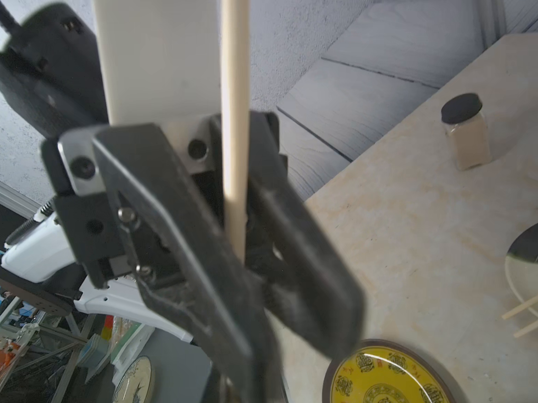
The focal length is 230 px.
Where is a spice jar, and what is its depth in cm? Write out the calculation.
Pixel: (462, 118)
Edges: (457, 96), (477, 164)
Span in pixels = √((477 − 457)² + (164 − 96)²) = 71 px
Physical span ≈ 10.4 cm
Depth = focal length × physical span ÷ span in pixels = 230 × 10.4 ÷ 71 = 33.7 cm
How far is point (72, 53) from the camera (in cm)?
12.4
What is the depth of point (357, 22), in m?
0.46
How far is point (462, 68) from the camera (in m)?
0.52
